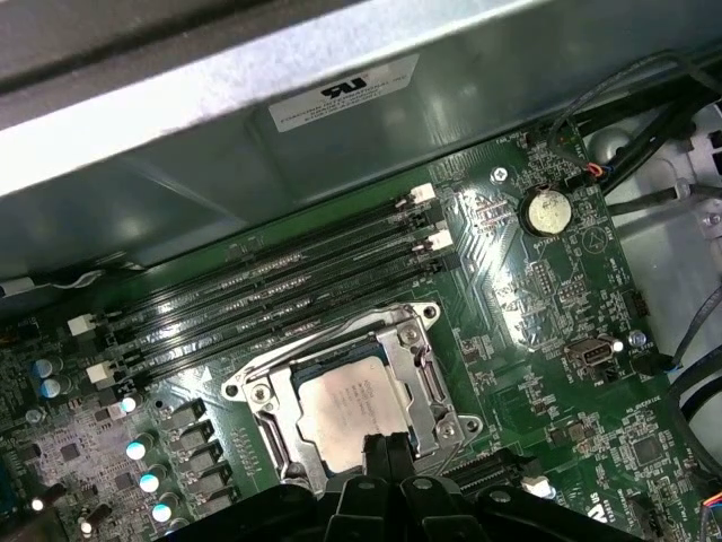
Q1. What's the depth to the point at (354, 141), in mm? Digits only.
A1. 130

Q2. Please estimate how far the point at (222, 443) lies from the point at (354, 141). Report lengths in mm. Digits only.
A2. 145

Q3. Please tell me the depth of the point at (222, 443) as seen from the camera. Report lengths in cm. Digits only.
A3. 19.8

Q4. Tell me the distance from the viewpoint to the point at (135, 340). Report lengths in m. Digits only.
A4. 0.191

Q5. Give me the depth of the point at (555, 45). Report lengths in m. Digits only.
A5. 0.114

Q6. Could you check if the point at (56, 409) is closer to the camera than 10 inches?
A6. Yes.

